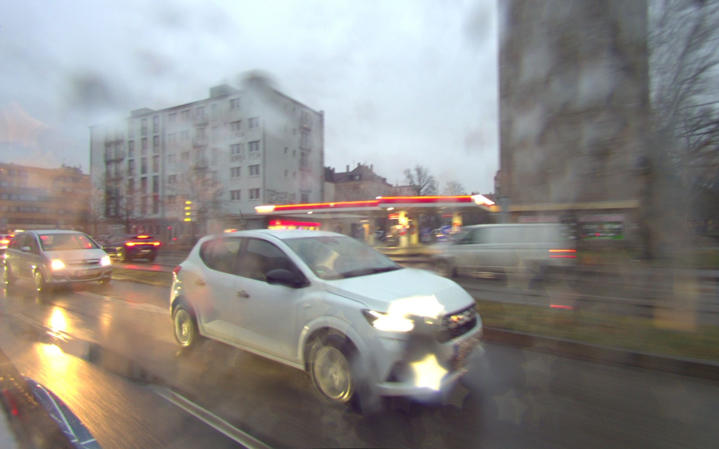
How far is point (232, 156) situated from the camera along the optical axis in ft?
151

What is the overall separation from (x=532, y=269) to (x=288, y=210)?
3046cm

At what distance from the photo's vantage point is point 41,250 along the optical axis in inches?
402

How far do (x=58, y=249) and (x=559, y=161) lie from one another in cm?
3956

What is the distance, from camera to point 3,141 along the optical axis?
76.6 ft

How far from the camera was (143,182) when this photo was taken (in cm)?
5447

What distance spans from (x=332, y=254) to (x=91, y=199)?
227 feet

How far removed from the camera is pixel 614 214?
115 ft

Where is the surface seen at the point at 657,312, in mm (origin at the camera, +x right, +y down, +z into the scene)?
(14084, 4024, 17335)

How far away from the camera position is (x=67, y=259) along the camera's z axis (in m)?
10.3

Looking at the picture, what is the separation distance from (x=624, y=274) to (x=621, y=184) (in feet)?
80.3

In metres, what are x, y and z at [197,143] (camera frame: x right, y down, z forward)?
(-20.54, -10.11, 49.00)

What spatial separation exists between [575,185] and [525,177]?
454cm

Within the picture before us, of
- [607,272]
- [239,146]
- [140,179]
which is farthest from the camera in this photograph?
[140,179]

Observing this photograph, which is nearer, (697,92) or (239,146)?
(697,92)

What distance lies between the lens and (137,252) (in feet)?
68.6

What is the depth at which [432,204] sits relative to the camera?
31295 millimetres

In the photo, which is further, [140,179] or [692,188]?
[140,179]

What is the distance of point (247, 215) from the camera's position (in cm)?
4459

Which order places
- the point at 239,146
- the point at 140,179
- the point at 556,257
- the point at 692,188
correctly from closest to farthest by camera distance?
the point at 692,188 < the point at 556,257 < the point at 239,146 < the point at 140,179

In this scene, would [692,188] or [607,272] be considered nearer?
[692,188]

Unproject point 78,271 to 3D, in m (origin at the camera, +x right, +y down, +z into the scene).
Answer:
(-7.73, 1.32, 10.50)

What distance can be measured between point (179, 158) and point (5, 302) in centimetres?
4667
